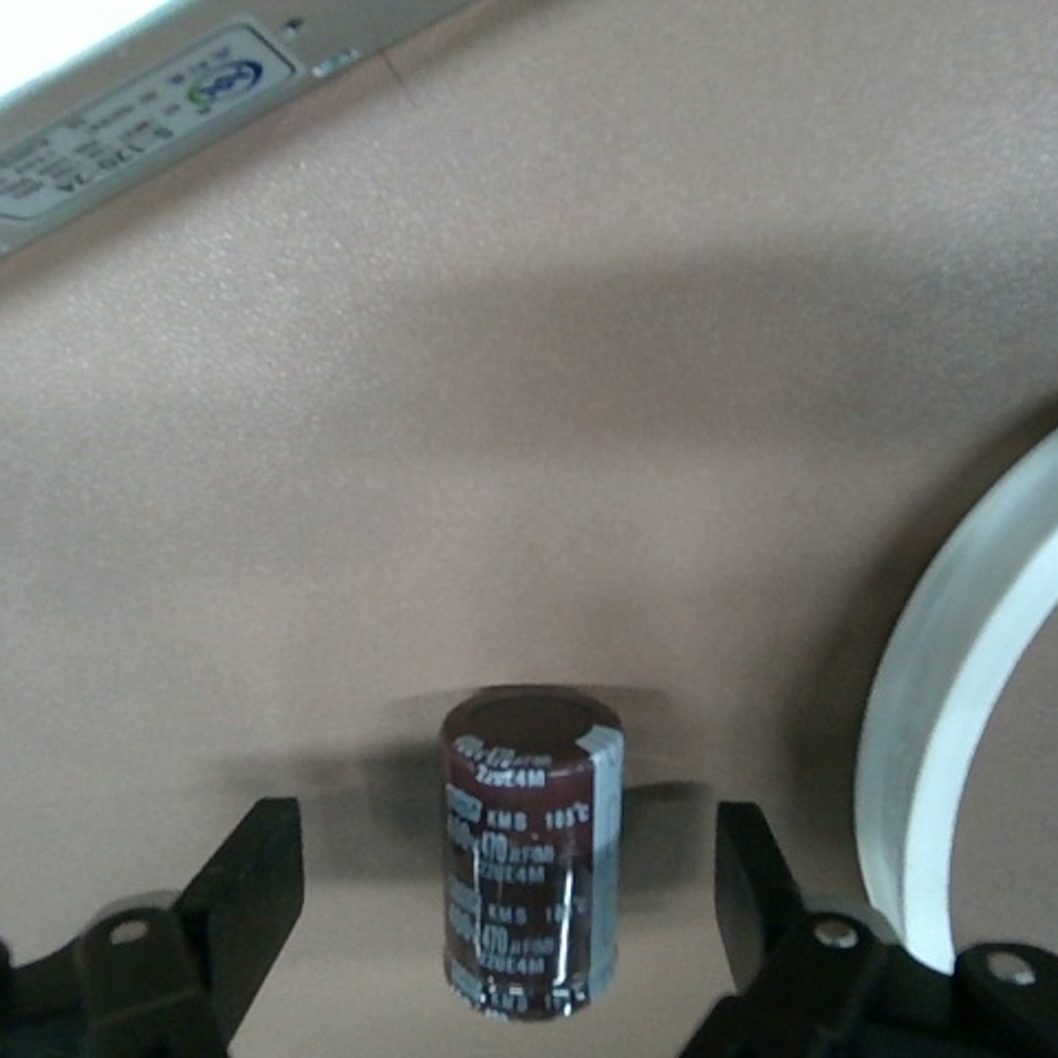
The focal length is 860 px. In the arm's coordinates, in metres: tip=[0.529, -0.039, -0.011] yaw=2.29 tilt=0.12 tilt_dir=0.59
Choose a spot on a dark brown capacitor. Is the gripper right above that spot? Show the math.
Dark brown capacitor: at (527, 849)
Going straight down, the gripper lands at: (506, 861)
Offset right in the image ≈ 0.006 m
Offset up in the image ≈ 0.022 m
Image right, in the arm's axes = (cos(yaw), sin(yaw)) = (cos(2.29), sin(2.29)) = (-0.659, 0.752)
Image up, in the arm's axes = (-sin(yaw), cos(yaw)) = (-0.752, -0.659)
Move = offset right * image right + offset up * image up = 0.006 * (-0.659, 0.752) + 0.022 * (-0.752, -0.659) = (-0.020, -0.010) m
New position = tip + move = (0.529, -0.039) + (-0.020, -0.010) = (0.509, -0.049) m
Length of the move = sqrt((-0.020)^2 + (-0.010)^2) = 0.022 m
Lined up (within 0.02 m)? 0.022 >= 0.02, so no
